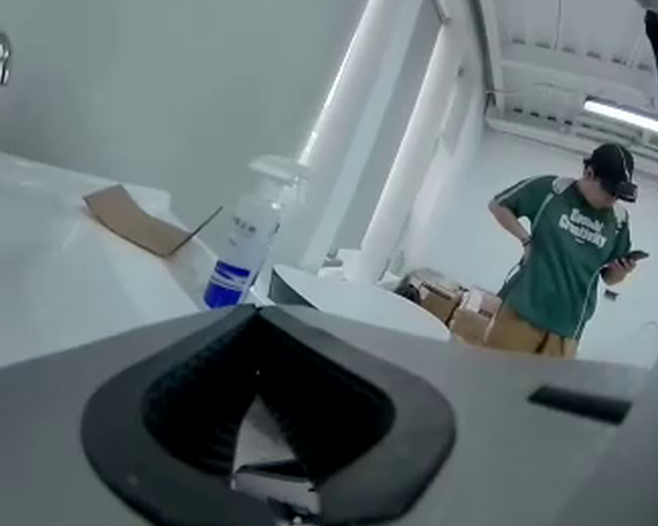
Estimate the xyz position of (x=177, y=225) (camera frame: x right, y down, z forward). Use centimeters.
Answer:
(-33.1, -6.9, 62.1)

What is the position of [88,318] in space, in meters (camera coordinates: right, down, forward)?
(-0.260, 0.082, 0.289)

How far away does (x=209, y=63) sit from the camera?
757 mm

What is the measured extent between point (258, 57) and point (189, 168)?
48.1 centimetres

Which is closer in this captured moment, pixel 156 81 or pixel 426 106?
pixel 156 81

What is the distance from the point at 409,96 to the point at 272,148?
4.578 feet

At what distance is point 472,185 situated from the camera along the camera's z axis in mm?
3620

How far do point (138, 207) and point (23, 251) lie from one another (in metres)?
0.30

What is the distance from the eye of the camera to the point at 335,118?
1349 mm

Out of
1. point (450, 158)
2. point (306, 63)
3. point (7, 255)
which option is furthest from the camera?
point (450, 158)

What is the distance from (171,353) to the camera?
7.3cm

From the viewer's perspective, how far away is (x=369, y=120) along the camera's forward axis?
1.37 metres

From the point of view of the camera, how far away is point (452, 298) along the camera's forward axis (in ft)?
9.12

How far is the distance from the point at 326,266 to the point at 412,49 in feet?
5.33

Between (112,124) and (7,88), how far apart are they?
296mm

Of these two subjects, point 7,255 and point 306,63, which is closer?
point 7,255

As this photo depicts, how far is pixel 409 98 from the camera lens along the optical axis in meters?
2.05

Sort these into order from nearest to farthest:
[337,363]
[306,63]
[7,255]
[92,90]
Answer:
[337,363]
[7,255]
[92,90]
[306,63]

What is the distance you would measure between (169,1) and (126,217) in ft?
2.05

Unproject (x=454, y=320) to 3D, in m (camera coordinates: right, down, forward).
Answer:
(1.053, 0.512, 2.703)

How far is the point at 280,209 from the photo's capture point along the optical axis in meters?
0.41

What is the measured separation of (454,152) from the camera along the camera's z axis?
2818 mm

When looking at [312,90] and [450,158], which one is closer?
[312,90]
